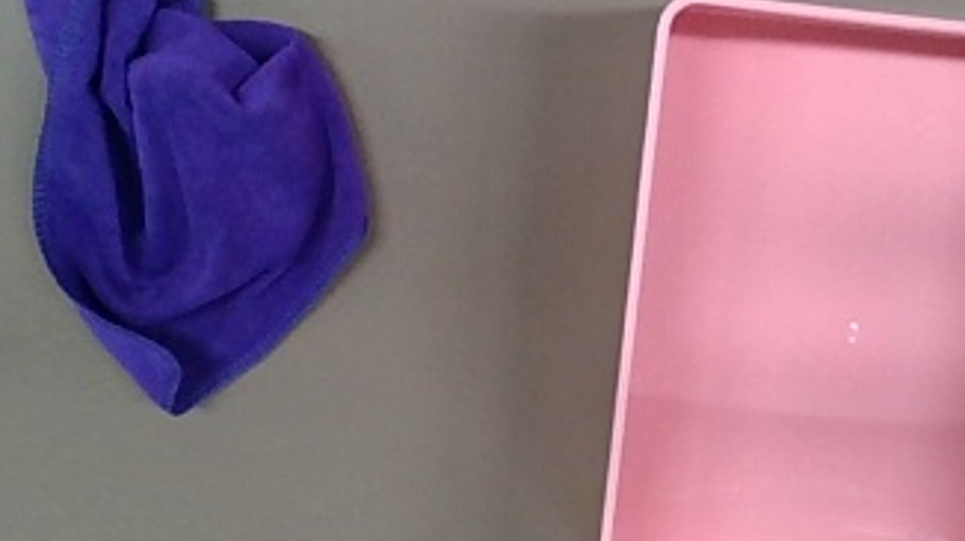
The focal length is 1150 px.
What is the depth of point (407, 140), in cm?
54.9
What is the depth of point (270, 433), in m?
0.58
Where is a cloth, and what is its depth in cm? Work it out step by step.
Position in the image: (202, 196)
Endpoints: (34, 175), (342, 101)
Span in pixels = √((342 - 34)² + (175 - 101)²) = 317 px
Physical span ≈ 14.7 cm
Distance from the camera = focal length · physical span / span in pixels = 1150 · 14.7 / 317 = 53.3 cm
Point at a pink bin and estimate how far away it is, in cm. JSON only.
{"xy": [930, 243], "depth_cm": 55.3}
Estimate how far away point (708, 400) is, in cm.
57.0
